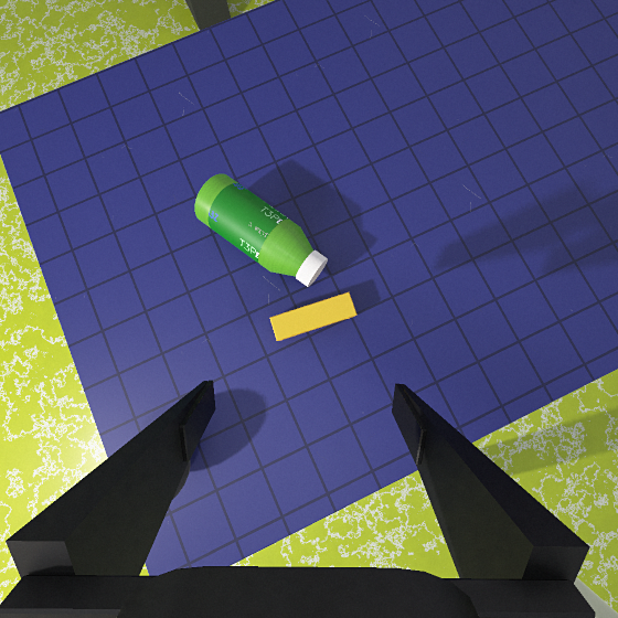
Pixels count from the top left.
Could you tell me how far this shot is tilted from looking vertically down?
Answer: 7 degrees
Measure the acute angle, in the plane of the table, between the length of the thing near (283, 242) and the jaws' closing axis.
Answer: 35 degrees
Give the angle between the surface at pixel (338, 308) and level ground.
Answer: 0 degrees
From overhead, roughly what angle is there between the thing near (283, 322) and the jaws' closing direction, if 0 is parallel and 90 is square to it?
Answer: 19 degrees
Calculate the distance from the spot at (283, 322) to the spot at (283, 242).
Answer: 7 cm
